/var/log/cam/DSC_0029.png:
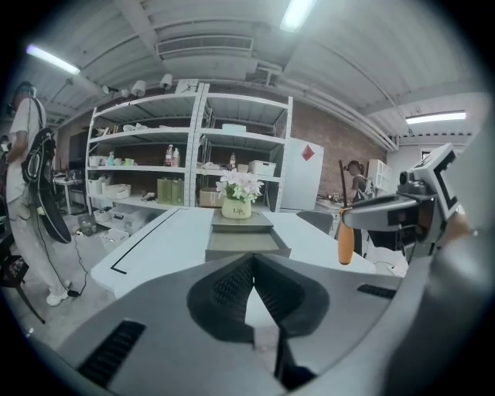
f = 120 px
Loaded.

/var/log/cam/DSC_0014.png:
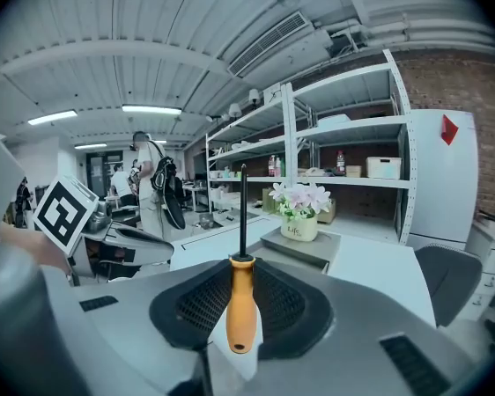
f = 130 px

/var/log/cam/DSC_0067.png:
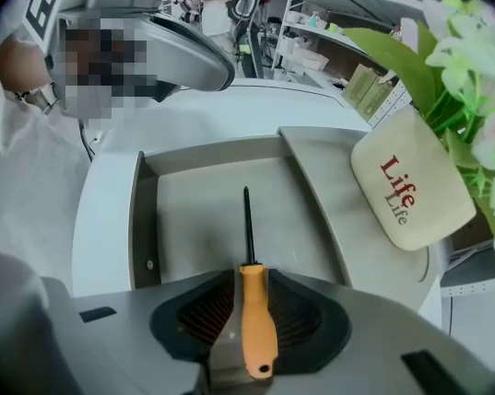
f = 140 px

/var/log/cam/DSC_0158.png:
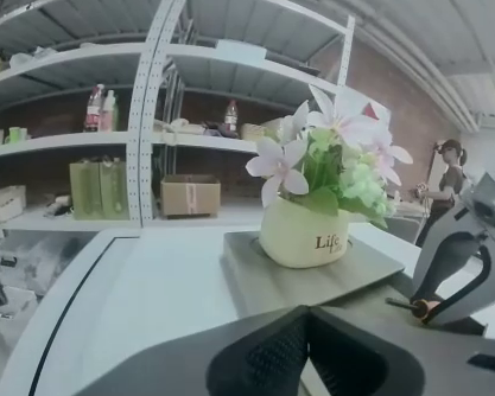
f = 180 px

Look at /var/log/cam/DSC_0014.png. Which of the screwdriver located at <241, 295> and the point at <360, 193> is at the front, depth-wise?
The screwdriver located at <241, 295>, it seems.
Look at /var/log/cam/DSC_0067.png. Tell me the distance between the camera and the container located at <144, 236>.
It's about 9.6 centimeters away.
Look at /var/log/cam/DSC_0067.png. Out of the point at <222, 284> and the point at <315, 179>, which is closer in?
Closer: the point at <222, 284>
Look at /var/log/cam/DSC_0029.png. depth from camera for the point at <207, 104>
That's 125.5 centimeters.
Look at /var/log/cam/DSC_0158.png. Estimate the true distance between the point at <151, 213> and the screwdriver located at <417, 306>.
It comes to 102.4 centimeters.
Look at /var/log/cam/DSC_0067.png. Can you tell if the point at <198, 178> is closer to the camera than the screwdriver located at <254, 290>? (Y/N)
N.
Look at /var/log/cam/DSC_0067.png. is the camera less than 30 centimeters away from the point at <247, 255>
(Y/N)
Y.
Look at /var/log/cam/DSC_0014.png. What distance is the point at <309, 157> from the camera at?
Somewhere near 163.0 centimeters.
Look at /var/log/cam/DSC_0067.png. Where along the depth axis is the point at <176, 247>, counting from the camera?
That's 11.3 centimeters.
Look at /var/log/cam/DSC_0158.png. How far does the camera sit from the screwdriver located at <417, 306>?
10.1 centimeters from the camera.
